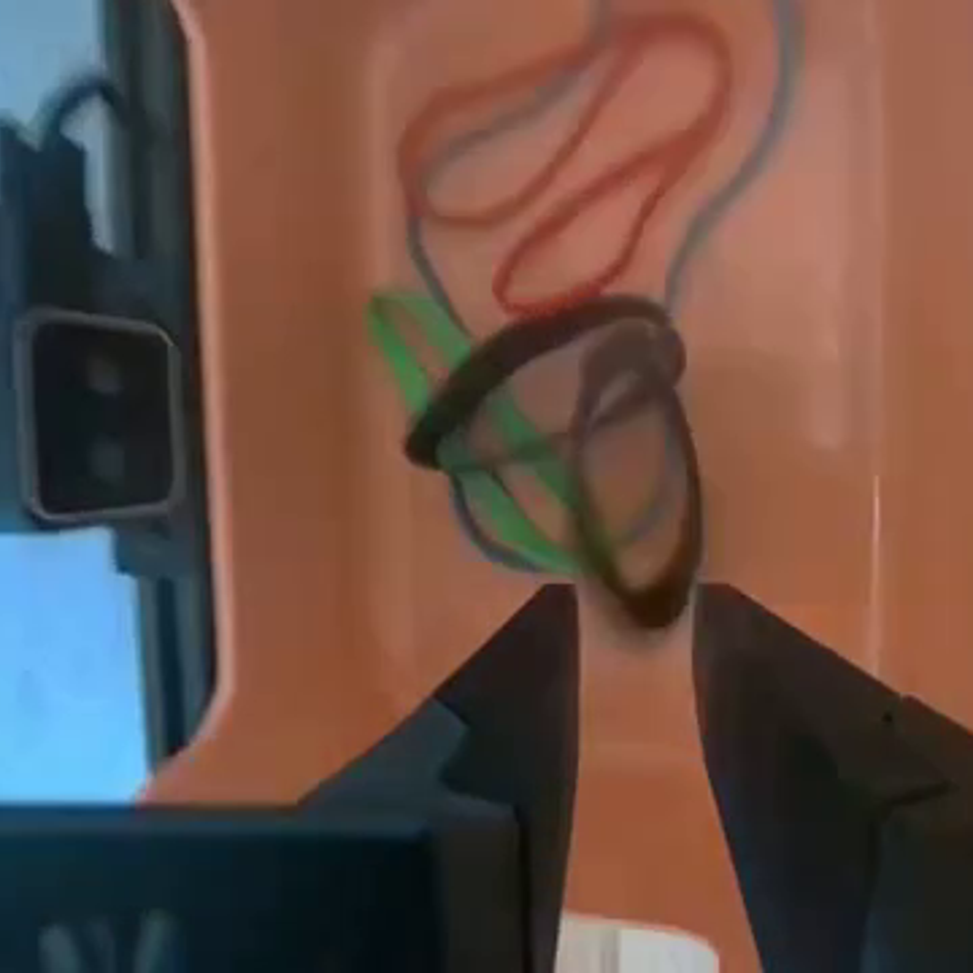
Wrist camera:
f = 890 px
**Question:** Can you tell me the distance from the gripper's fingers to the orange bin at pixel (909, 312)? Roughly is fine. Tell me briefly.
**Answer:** 11 centimetres from the fingertips.

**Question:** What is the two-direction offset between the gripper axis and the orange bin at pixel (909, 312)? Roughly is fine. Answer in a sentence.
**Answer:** Move the gripper 7 centimetres to the right and 3 centimetres up.

